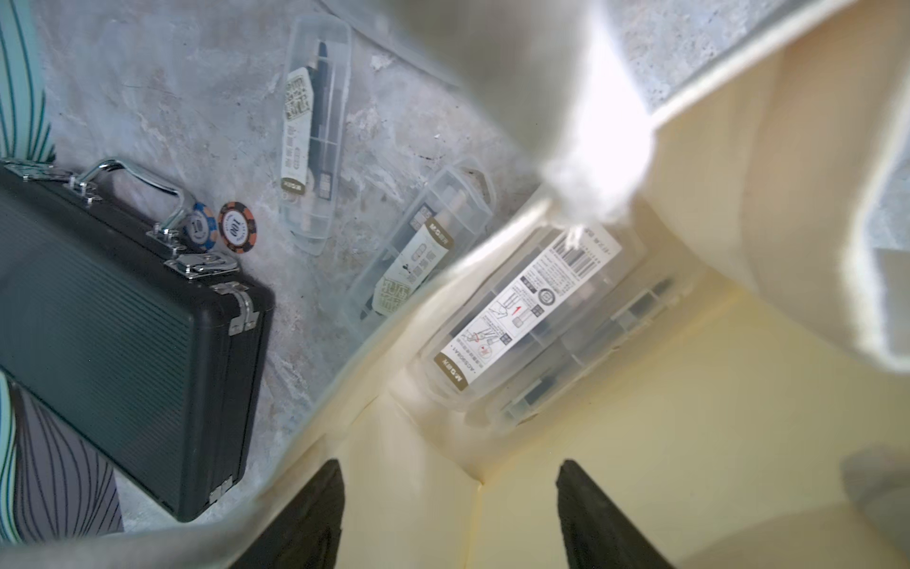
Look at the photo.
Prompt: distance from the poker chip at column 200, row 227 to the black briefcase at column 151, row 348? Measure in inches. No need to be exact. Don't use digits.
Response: Four inches.

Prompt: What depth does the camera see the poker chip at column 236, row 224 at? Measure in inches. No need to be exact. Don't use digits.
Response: Eleven inches.

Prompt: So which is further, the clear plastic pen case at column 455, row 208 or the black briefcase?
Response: The black briefcase.

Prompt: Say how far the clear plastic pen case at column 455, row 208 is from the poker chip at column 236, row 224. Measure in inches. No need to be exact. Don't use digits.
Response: Eight inches.

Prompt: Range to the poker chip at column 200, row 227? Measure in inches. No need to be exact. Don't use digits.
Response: Eleven inches.

